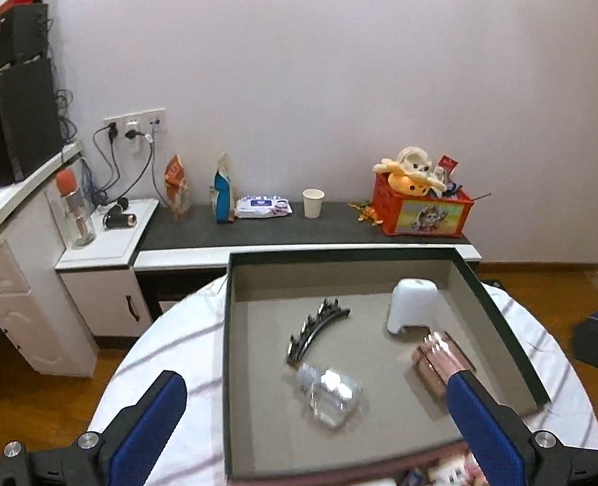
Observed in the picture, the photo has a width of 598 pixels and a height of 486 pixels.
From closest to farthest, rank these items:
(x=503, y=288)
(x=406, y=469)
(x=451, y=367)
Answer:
(x=406, y=469) → (x=451, y=367) → (x=503, y=288)

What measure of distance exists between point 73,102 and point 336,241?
110.9cm

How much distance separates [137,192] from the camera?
110.8 centimetres

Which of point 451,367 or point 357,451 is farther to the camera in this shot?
point 451,367

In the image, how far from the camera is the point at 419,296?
1.015ft

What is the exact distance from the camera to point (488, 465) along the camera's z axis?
2.41 inches

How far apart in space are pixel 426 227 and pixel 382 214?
0.538ft

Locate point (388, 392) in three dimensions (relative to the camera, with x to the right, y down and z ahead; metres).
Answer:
(0.084, 0.139, 0.263)

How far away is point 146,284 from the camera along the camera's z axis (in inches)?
35.93

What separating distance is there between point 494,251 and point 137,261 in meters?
1.673

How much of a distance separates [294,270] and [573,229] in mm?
2066

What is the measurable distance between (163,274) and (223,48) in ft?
2.460

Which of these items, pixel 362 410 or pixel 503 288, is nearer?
pixel 362 410

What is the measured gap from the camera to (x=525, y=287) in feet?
4.870

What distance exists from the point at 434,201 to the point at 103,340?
1334 millimetres

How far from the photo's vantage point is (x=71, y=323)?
0.870 meters

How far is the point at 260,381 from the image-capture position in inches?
10.61

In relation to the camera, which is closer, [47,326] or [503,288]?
[47,326]

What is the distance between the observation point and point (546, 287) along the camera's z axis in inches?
59.24

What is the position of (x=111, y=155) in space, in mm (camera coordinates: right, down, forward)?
(-699, -346, 1002)

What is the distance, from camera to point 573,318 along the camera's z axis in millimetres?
1288

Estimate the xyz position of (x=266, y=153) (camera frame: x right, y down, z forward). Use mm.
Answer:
(-119, -325, 1105)

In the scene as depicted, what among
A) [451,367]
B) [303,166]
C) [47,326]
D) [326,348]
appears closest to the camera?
[451,367]
